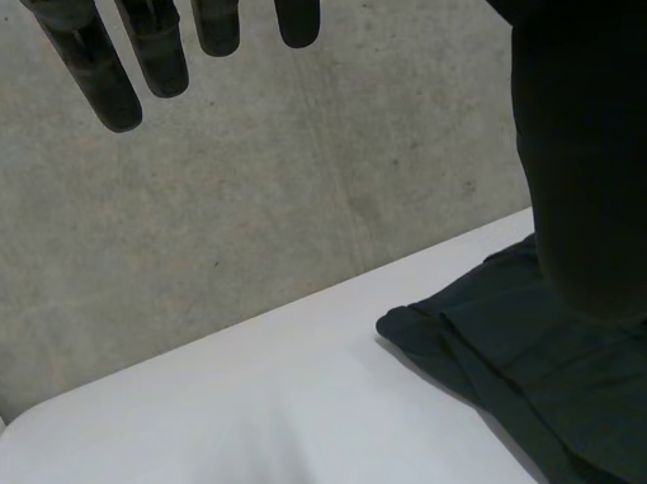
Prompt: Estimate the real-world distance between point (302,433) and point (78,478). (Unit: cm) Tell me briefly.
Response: The 3D distance between point (302,433) and point (78,478) comes to 24.4 centimeters.

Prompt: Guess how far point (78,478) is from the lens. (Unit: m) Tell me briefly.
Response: From where the picture was taken, point (78,478) is about 0.509 meters away.

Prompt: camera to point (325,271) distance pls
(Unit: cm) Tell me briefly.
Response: Looking through the camera, point (325,271) is about 78.5 centimeters away.

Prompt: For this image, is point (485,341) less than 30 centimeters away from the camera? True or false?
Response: false

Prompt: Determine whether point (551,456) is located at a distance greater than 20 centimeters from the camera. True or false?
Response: true

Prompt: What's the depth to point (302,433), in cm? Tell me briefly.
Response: The depth of point (302,433) is 48.1 centimeters.

